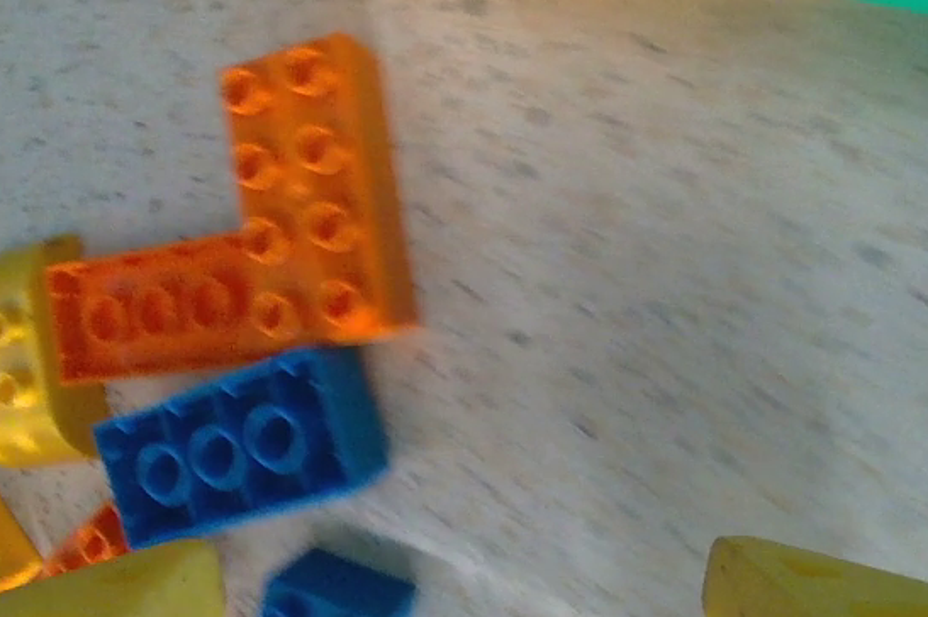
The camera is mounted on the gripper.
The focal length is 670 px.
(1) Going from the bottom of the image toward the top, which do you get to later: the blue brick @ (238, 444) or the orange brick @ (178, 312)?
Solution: the orange brick
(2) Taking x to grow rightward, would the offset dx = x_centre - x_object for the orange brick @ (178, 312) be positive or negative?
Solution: positive
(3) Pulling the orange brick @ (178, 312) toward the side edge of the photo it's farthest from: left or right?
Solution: right
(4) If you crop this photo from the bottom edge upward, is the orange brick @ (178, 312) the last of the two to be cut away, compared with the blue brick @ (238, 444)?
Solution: yes
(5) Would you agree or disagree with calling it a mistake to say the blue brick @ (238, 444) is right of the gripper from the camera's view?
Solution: agree
